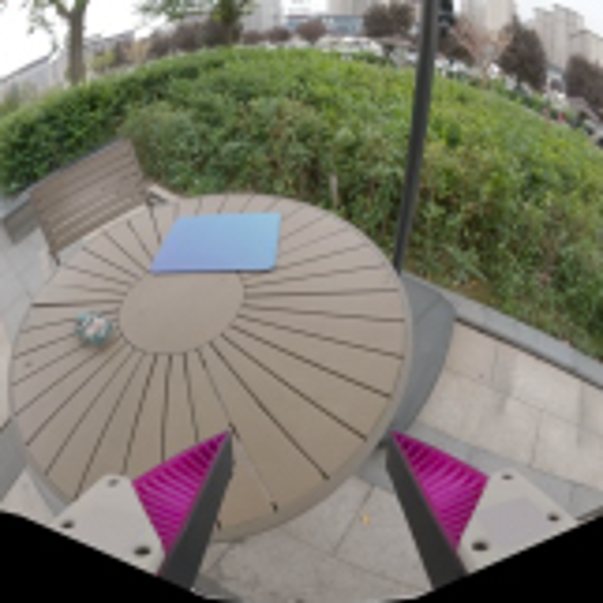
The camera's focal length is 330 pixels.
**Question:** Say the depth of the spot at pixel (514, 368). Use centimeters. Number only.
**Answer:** 138.6

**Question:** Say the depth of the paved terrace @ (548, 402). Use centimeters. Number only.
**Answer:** 122.8

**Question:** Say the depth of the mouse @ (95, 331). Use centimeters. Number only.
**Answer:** 48.1

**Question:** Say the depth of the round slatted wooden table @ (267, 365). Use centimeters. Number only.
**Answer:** 47.0

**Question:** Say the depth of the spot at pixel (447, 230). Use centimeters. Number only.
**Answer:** 155.2

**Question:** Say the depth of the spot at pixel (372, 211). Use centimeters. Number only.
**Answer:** 177.3

